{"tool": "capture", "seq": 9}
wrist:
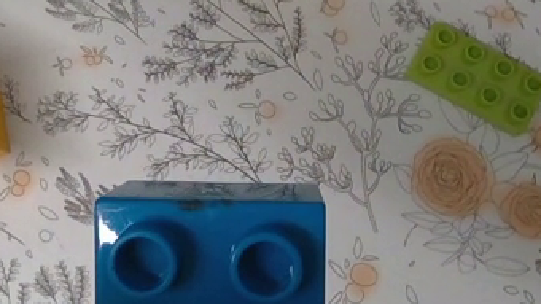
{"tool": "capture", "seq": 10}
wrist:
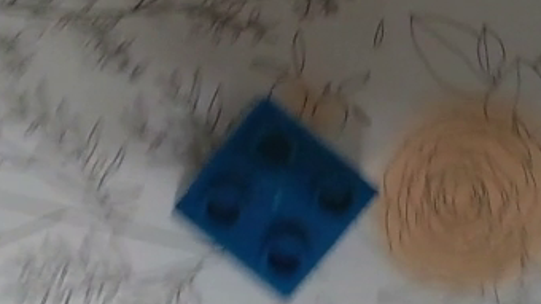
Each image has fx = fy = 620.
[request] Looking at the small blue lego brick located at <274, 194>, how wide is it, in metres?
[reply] 0.031 m
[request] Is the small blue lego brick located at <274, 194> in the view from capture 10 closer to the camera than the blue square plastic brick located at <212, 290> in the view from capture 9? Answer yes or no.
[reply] no
